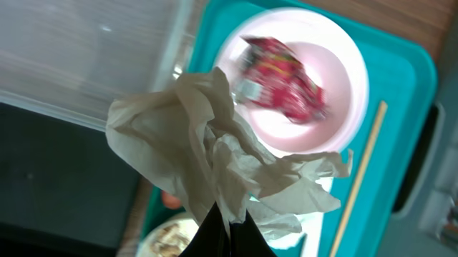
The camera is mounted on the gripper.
the red crinkled snack wrapper grip opening (centimetres) = 6.0
the red crinkled snack wrapper distance to camera (centimetres) = 24.3
